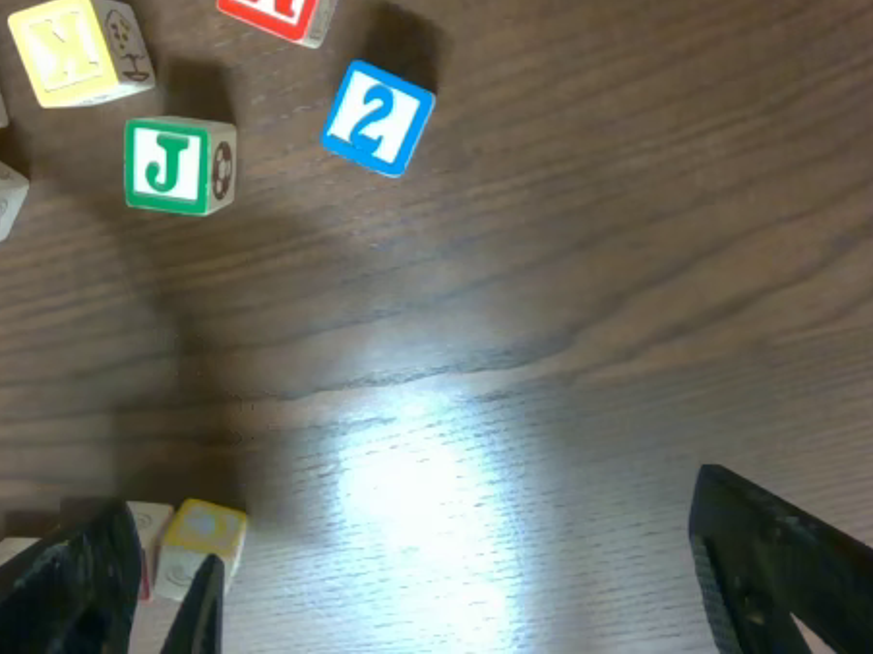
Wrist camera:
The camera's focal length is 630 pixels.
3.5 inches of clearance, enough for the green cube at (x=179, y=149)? yep
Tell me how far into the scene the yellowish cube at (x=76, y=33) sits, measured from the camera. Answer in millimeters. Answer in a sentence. The depth of the yellowish cube at (x=76, y=33) is 204 millimeters.
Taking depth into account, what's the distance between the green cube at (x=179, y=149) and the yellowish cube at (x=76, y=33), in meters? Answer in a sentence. The yellowish cube at (x=76, y=33) lies at a distance from the green cube at (x=179, y=149) of about 0.048 meters.
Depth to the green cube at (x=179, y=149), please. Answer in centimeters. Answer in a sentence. From the lens, the green cube at (x=179, y=149) is about 21.3 centimeters away.
